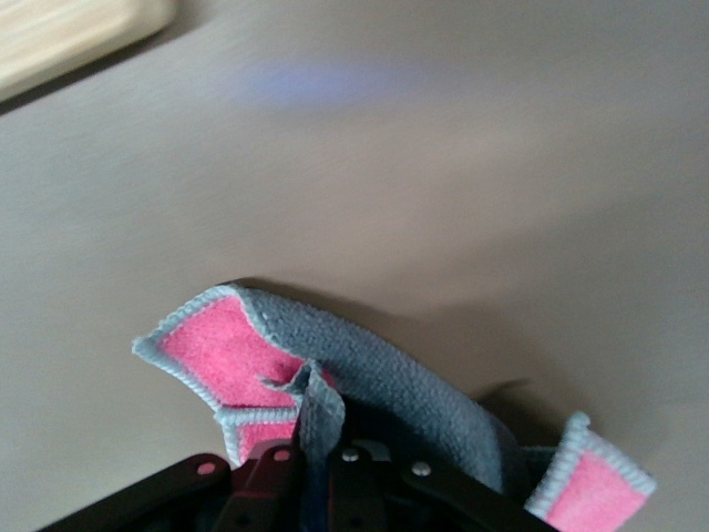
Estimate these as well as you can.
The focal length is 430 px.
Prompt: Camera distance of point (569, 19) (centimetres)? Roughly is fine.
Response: 9 centimetres.

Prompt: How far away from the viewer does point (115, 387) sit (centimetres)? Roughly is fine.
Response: 17 centimetres.

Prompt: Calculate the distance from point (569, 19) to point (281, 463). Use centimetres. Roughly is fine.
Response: 13 centimetres.

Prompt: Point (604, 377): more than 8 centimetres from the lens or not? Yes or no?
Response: Yes.

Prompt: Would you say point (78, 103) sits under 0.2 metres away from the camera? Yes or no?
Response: Yes.

